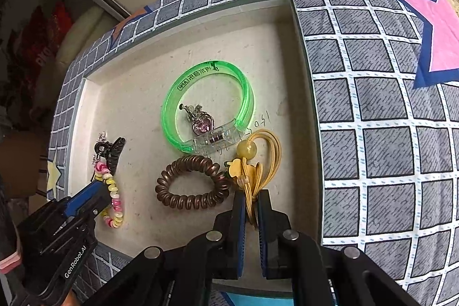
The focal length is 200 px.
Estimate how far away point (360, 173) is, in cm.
11.7
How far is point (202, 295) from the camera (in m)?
0.046
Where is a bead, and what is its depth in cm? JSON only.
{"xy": [246, 149], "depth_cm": 13.1}
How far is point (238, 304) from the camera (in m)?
0.123
